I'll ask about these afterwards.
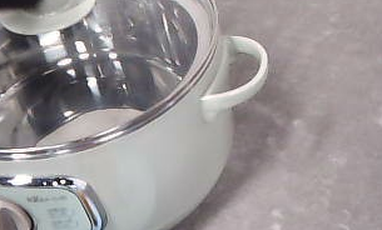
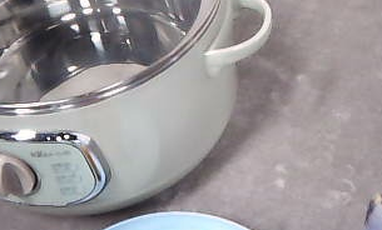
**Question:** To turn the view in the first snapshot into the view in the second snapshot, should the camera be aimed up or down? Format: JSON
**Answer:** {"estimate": "down"}

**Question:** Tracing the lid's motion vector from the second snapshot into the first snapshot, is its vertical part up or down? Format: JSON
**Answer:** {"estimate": "down"}

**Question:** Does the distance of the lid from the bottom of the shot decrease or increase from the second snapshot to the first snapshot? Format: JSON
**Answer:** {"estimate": "decrease"}

